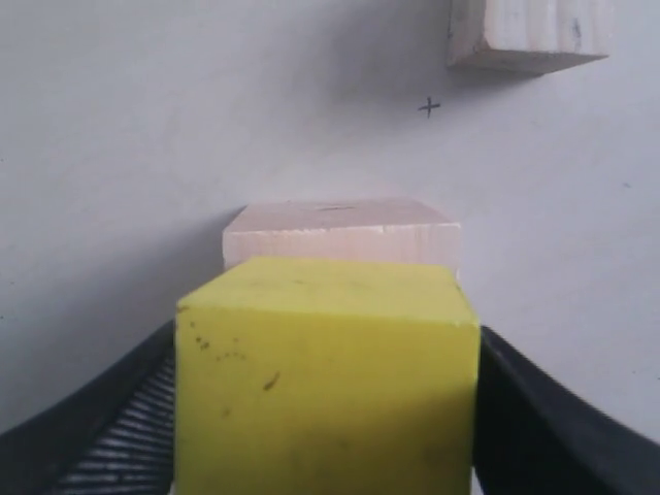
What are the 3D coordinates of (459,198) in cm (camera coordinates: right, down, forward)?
(6.4, -1.3, 24.7)

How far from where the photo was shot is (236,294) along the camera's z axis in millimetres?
102

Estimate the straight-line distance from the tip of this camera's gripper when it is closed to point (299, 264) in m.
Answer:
0.030

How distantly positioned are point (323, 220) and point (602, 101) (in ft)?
0.508

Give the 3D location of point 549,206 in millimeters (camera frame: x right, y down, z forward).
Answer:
(108, -9, 250)

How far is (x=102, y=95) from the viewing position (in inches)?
9.17

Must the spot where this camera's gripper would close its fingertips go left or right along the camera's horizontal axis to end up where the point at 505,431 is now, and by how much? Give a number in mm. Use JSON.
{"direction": "right", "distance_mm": 29}

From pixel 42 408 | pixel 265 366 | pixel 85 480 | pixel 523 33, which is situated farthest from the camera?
pixel 42 408

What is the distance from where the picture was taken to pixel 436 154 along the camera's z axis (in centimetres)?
24.4

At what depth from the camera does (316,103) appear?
0.237m

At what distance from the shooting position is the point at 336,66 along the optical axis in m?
0.235

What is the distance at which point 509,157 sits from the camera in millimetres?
246

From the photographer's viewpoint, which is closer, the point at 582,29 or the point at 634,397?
the point at 582,29

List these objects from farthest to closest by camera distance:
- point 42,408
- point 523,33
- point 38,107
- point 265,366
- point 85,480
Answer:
point 42,408 > point 38,107 > point 523,33 > point 265,366 > point 85,480

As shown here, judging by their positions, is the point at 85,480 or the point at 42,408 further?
the point at 42,408

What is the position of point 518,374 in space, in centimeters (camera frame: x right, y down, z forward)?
(3.4, 2.7, 9.1)

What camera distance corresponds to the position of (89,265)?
0.245 metres

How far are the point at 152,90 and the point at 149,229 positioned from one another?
0.212 feet

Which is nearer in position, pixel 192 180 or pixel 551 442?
pixel 551 442

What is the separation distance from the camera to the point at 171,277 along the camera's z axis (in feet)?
0.812

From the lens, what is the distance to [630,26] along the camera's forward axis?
0.238 m

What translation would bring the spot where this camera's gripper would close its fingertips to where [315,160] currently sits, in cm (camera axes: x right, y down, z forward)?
(-0.8, -6.2, 12.2)

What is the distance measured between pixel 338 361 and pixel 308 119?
165 mm

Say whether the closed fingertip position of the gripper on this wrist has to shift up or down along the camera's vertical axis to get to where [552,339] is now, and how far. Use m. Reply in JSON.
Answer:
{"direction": "down", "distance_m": 0.027}

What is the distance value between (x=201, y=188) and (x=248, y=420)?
0.165 meters

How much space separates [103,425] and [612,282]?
0.833 ft

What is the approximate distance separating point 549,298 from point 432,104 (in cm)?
11.4
